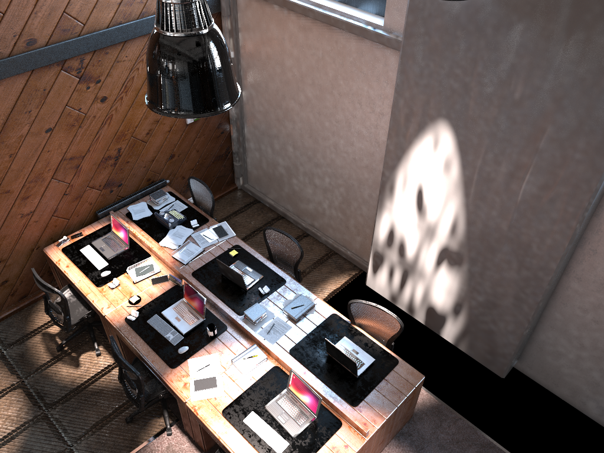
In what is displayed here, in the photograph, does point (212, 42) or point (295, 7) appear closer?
point (212, 42)

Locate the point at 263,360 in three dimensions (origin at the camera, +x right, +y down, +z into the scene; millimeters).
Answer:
(-362, 1275, 4971)

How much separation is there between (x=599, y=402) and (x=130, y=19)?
6260mm

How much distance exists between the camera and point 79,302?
583 centimetres

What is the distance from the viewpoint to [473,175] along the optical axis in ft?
15.1

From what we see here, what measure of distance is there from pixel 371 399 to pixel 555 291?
2.04 meters

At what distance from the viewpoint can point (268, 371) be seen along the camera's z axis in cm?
489

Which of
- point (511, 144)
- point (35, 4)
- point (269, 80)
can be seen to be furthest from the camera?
point (269, 80)

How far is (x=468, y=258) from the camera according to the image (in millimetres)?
5126

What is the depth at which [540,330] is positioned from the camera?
5346 mm

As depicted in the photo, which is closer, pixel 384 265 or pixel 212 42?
pixel 212 42

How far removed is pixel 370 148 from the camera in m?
5.84

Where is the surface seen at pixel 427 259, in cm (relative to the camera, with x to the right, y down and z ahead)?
(133, 35, 554)

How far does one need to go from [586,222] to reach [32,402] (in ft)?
18.3

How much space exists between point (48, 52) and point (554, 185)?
15.6ft

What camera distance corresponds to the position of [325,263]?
699 centimetres

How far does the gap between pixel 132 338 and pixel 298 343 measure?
5.35 feet

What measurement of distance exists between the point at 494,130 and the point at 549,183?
0.60m

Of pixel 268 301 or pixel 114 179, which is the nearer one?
pixel 268 301

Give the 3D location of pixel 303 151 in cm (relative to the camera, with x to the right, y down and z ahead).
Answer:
(2, -96, 671)

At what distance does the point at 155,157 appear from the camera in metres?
6.75

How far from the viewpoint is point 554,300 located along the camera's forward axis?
16.6 ft

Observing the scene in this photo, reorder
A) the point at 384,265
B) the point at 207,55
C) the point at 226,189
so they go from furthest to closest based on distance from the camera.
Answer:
1. the point at 226,189
2. the point at 384,265
3. the point at 207,55
